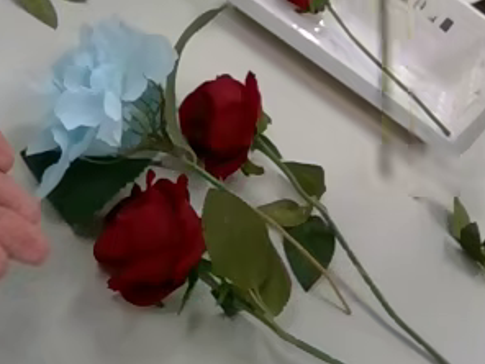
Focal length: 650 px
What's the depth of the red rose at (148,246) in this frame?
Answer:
Roughly 39.7 centimeters from the viewpoint.
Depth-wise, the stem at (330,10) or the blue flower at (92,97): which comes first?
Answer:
The nearer one is the blue flower.
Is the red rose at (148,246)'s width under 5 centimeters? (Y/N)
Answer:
N
